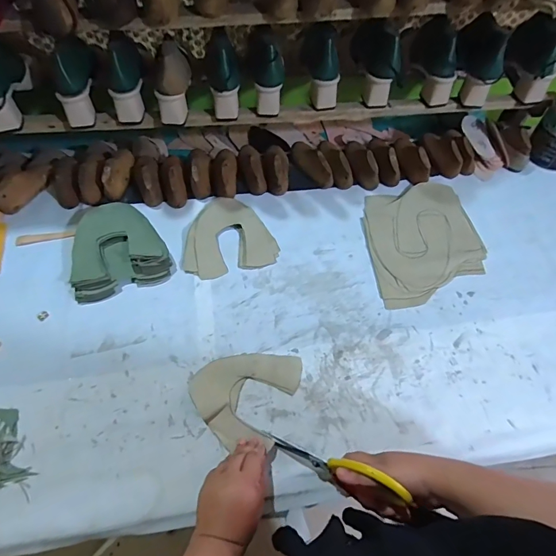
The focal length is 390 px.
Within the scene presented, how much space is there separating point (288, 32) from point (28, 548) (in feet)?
3.76

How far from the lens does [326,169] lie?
814 millimetres

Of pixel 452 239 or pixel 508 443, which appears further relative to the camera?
pixel 452 239

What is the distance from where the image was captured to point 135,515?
0.53 meters

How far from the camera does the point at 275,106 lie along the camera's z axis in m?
0.80

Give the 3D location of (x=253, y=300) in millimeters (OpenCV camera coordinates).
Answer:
(-45, 40, 713)

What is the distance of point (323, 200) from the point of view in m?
0.84

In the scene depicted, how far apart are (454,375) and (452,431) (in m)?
0.09

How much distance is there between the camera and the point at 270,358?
65.3cm

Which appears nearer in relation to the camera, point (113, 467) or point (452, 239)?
point (113, 467)

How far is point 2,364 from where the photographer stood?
0.65 m

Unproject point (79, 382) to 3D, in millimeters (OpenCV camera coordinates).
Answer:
(-315, 165, 626)

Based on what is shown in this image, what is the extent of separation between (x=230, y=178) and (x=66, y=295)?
0.38 m

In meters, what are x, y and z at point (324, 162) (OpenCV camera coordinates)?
(0.096, -0.239, 0.818)

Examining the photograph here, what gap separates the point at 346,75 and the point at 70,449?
901 millimetres

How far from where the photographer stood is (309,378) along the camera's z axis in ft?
2.09

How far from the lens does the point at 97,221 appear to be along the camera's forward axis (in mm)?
738

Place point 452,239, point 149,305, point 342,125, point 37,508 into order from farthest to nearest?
point 342,125 → point 452,239 → point 149,305 → point 37,508

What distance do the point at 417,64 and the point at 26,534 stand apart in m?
1.03

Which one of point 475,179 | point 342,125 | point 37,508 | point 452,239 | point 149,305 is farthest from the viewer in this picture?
point 342,125

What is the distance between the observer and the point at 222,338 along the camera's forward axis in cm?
66.9

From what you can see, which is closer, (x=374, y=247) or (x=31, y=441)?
(x=31, y=441)

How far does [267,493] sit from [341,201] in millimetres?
559
